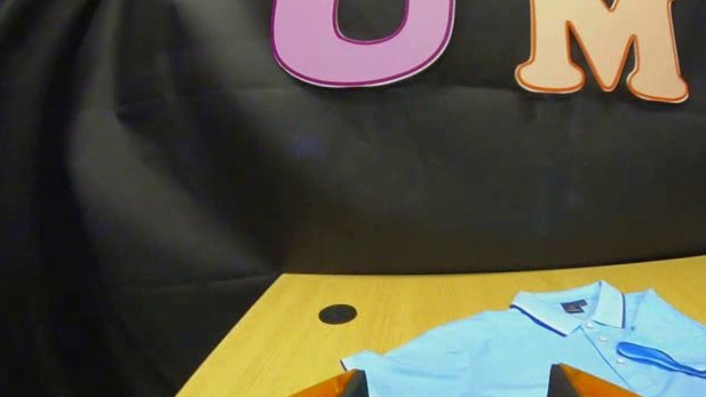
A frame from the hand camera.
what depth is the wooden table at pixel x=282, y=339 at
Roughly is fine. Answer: 42 cm
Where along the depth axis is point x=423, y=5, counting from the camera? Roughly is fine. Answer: 45 cm
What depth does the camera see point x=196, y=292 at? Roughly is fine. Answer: 59 cm
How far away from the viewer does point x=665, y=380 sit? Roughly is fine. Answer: 21 cm
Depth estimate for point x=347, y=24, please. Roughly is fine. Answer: 48 cm
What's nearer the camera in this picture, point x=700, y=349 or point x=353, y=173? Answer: point x=700, y=349
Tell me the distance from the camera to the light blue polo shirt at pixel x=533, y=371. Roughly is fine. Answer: 29 cm
